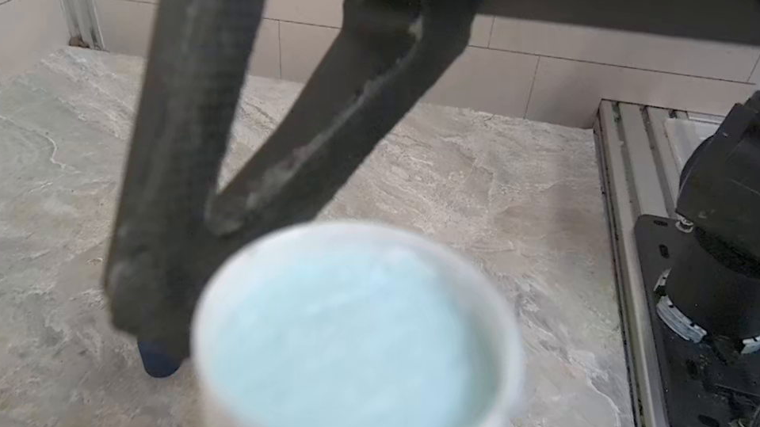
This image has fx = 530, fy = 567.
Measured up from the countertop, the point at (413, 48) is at 10.7 inches.
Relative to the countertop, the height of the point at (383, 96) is 10.5 inches.
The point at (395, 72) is 10.6 inches above the countertop.
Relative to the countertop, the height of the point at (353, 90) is 10.6 inches.
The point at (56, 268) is 0.0 inches above the countertop.
